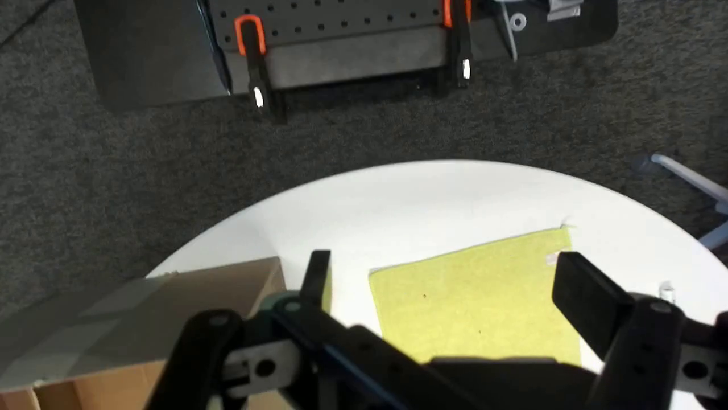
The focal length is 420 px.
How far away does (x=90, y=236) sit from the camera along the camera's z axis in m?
1.473

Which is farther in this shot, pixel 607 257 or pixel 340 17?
pixel 607 257

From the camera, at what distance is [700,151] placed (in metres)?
1.430

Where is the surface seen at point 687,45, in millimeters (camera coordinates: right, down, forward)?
(1036, -525, 1347)

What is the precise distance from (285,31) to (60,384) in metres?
0.607

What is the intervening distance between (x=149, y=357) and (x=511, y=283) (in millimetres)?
508

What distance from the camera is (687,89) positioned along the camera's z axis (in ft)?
4.531

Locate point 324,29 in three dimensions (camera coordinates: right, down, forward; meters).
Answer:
(-0.048, -0.200, 0.470)

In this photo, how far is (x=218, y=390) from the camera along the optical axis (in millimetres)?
86

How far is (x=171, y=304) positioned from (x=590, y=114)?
4.606 ft

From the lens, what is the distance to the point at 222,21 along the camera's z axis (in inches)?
18.41

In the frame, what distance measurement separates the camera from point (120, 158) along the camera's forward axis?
1.413 m

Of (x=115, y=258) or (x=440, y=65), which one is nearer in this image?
(x=440, y=65)

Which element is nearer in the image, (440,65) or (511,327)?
(440,65)

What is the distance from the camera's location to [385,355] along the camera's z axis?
0.290 feet

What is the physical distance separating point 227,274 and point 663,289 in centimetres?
67.4

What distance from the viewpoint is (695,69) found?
1365 mm
